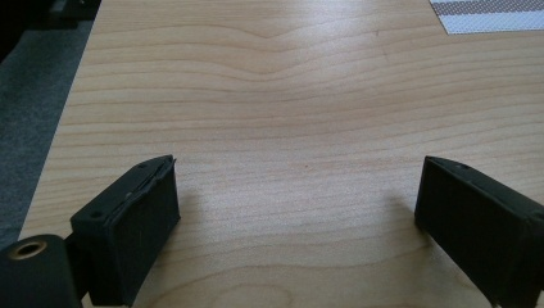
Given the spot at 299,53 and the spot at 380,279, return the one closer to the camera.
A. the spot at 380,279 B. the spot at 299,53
A
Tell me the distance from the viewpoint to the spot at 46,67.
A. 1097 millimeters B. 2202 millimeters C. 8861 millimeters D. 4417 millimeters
A
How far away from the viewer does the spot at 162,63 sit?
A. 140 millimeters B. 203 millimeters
A
